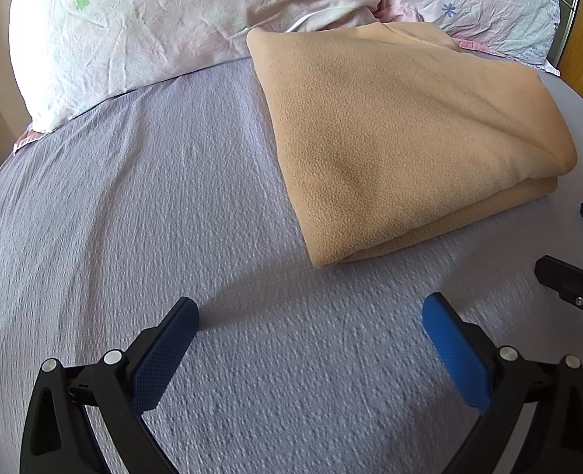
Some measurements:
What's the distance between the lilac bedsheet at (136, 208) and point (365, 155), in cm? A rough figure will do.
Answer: 14
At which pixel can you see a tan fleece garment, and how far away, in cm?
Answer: (404, 138), 11 cm
